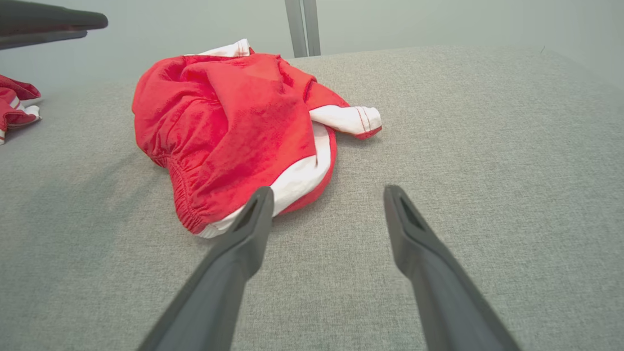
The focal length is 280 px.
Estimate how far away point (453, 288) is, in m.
0.066
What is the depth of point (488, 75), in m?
0.372
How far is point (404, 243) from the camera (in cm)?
8.3
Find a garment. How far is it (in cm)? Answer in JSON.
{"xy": [239, 117], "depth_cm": 21.5}
